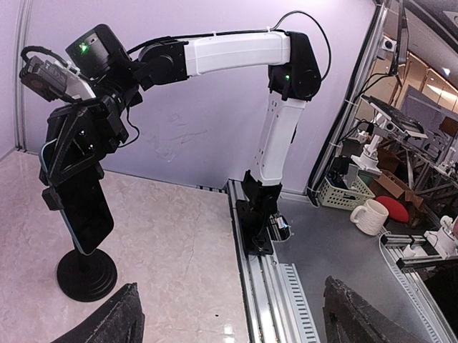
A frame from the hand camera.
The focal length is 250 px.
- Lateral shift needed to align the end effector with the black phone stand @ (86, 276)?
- About 25 cm to the left.
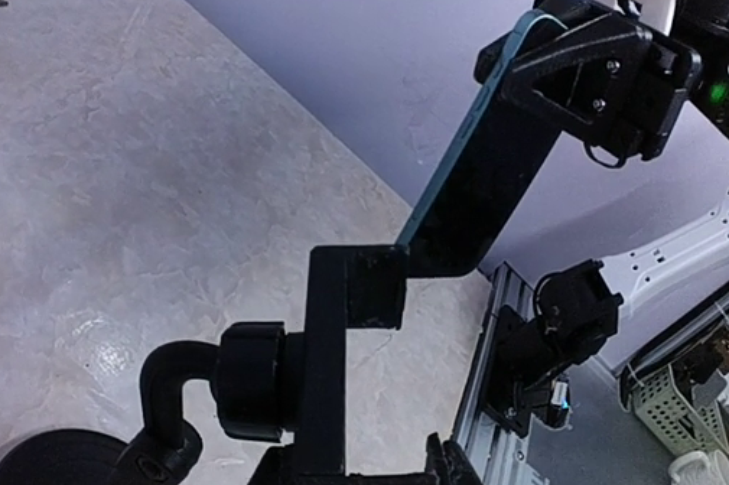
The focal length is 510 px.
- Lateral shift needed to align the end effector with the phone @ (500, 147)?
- About 7 cm to the right.
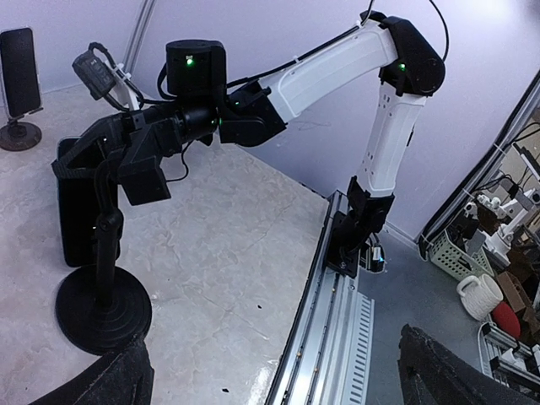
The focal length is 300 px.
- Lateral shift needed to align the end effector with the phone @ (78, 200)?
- About 21 cm to the left.
